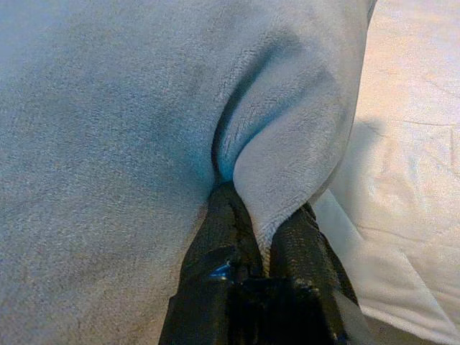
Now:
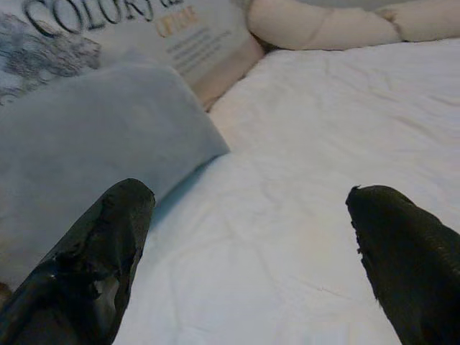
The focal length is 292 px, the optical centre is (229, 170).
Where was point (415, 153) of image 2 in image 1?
out of view
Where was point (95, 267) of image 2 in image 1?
on the gripper
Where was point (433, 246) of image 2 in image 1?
on the gripper
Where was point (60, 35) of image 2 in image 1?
out of view
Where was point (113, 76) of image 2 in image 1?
out of view
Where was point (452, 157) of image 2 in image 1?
out of view
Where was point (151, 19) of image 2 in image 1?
out of view
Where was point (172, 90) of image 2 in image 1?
out of view
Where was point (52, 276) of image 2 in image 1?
on the gripper
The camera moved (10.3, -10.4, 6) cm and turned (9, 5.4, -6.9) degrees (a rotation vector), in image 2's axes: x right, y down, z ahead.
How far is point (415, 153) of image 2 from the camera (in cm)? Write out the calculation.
Match in image 1: out of view, so can't triangulate
Estimated depth ≈ 47.8 cm
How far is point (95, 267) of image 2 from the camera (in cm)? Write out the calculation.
Match in image 1: it moves with the camera, so can't triangulate
Estimated depth ≈ 6.2 cm
